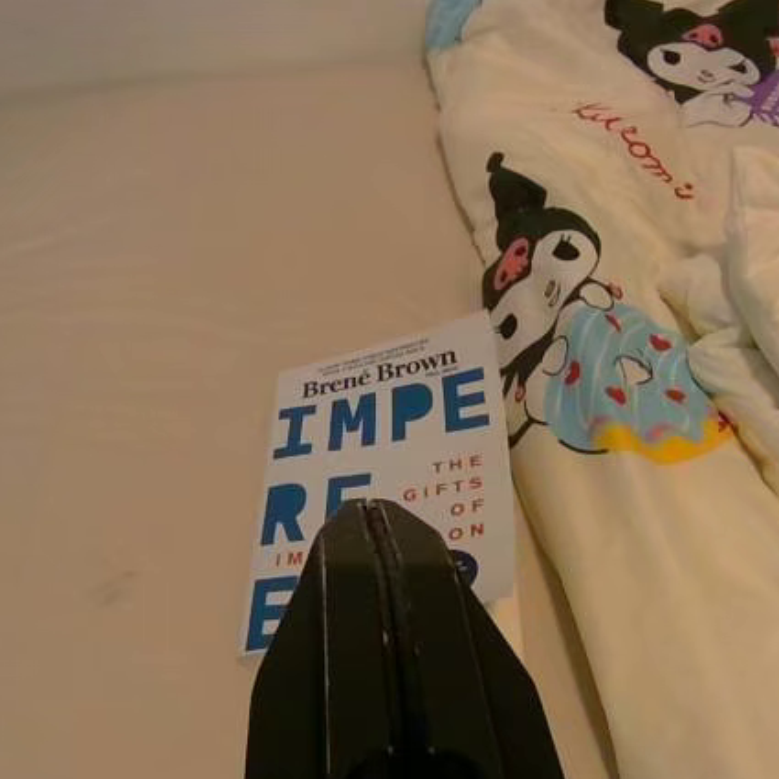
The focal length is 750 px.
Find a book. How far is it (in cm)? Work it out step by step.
Location: (393, 466)
Edges: (260, 509), (508, 453)
Size in pixels = sqrt((508 - 260)**2 + (509 - 453)**2) = 254 px
Actual size ~ 14.0 cm
Distance = focal length * actual size / size in pixels = 750 * 14.0 / 254 = 41.3 cm
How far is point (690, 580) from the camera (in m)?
0.351
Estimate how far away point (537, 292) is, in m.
0.479
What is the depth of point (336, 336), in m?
0.536
